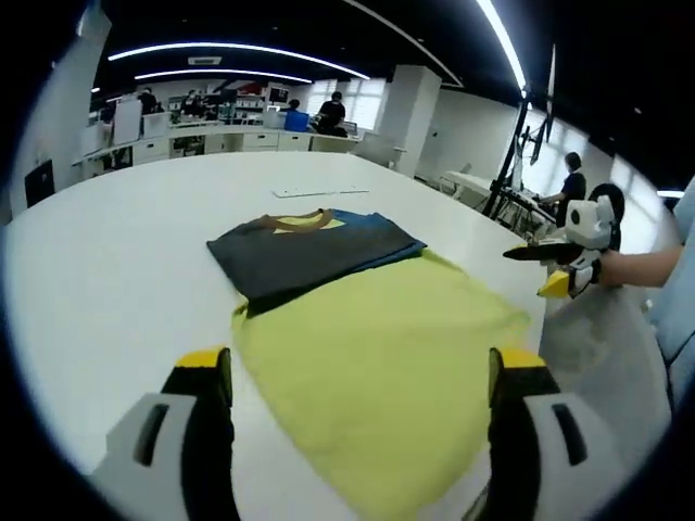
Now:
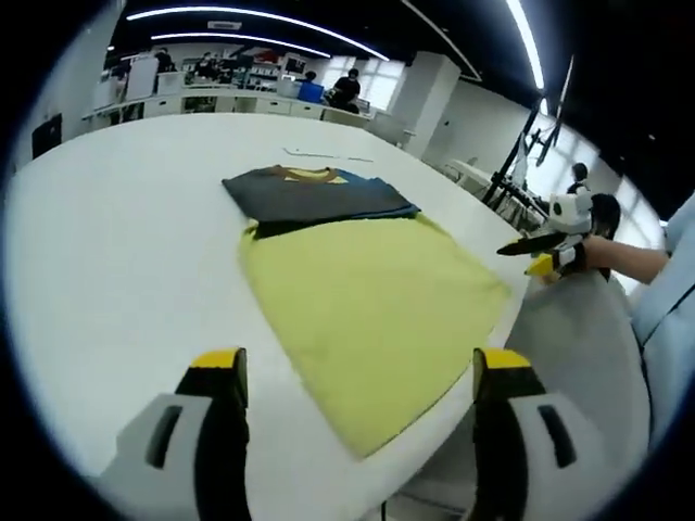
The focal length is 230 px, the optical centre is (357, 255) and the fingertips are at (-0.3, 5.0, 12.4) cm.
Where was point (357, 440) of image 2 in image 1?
[377, 517]
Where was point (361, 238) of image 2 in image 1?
[365, 293]
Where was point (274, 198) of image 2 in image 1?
[264, 261]
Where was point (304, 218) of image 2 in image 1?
[300, 283]
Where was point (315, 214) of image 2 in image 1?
[312, 275]
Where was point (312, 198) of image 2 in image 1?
[306, 253]
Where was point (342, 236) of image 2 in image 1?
[344, 294]
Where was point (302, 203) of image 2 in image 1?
[296, 262]
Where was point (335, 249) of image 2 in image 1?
[338, 316]
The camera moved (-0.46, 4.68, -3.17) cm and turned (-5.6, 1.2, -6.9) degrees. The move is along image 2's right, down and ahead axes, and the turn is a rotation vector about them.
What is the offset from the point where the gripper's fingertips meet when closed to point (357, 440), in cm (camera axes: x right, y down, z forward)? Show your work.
Match in image 1: (377, 517)
Lens distortion: too large to triangulate
Depth ≈ 12.0 cm
Right of the camera ≈ 0.0 cm
Down from the camera ≈ 12.8 cm
From the fingertips = (right, down, depth) - fingertips = (0.0, 12.8, 12.0) - (-0.3, 5.0, 12.4) = (0.3, 7.8, -0.4) cm
Is that point where the fingertips would close? no
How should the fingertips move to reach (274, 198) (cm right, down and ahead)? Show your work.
Match in image 1: (264, 261)
Lens distortion: too large to triangulate
Depth ≈ 30.8 cm
Right of the camera ≈ -12.0 cm
Down from the camera ≈ -8.3 cm
From the fingertips = (right, down, depth) - fingertips = (-12.0, -8.3, 30.8) - (-0.3, 5.0, 12.4) = (-11.7, -13.3, 18.4) cm
Is that point where the fingertips would close? no
